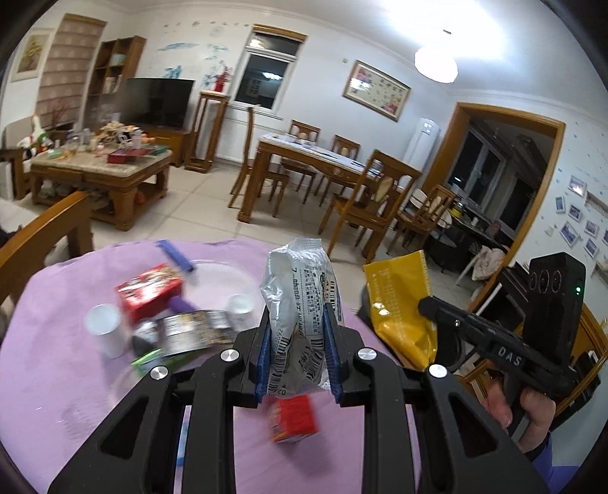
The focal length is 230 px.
Please tell me the depth of the small white cap @ (239, 304) as seen from the camera.
A) 32 centimetres
B) 15 centimetres
Answer:
A
Please tell me the depth of the silver snack wrapper @ (300, 289) as seen from the camera.
A) 5 centimetres
B) 11 centimetres
Answer:
B
Please tell me the depth of the small red carton @ (295, 418) as seen from the camera.
A) 17 centimetres
B) 5 centimetres
C) 7 centimetres
D) 11 centimetres
Answer:
A
Please tell me the depth of the black printed box @ (190, 333) as seen from the camera.
A) 14 centimetres
B) 22 centimetres
Answer:
B
